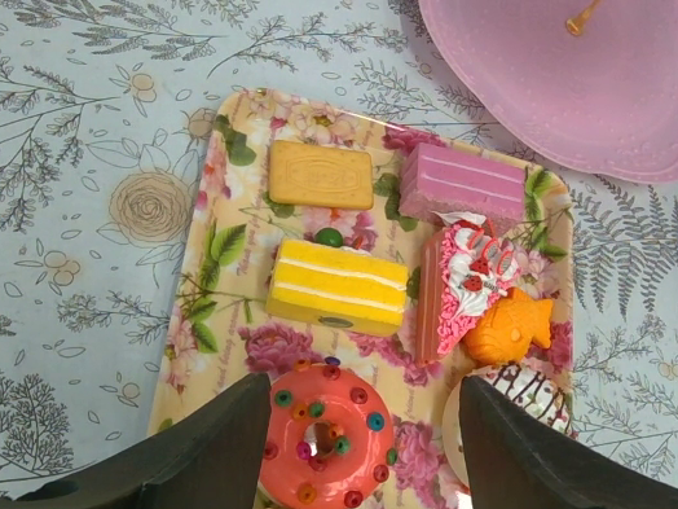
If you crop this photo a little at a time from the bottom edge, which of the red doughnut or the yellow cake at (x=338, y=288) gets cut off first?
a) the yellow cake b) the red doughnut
b)
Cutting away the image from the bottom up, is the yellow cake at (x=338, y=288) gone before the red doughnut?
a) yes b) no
b)
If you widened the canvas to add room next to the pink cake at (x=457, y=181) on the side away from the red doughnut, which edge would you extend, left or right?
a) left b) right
b)
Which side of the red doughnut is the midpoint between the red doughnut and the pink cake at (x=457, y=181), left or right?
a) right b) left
a)
